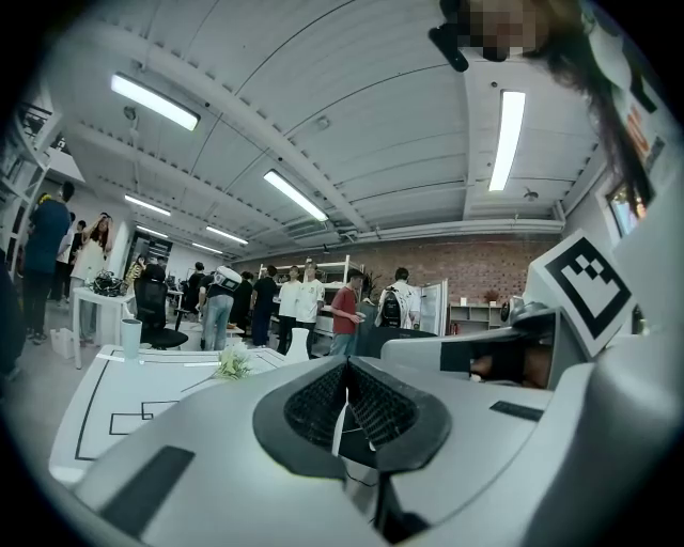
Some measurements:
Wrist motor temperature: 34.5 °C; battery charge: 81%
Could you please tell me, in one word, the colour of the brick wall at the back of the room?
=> Brown
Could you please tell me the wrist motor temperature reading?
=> It's 34.5 °C.
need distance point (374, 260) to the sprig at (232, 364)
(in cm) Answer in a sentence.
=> The straight-line distance between point (374, 260) and the sprig at (232, 364) is 306 cm.
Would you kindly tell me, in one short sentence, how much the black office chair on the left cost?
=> I can't tell the chair's price from a photo.
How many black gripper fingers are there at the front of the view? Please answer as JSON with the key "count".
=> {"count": 2}
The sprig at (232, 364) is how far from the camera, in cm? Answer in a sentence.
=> The sprig at (232, 364) appears at a camera distance of 42 cm.
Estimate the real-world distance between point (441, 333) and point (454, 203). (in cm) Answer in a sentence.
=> The estimated distance from point (454, 203) to point (441, 333) is 211 cm.
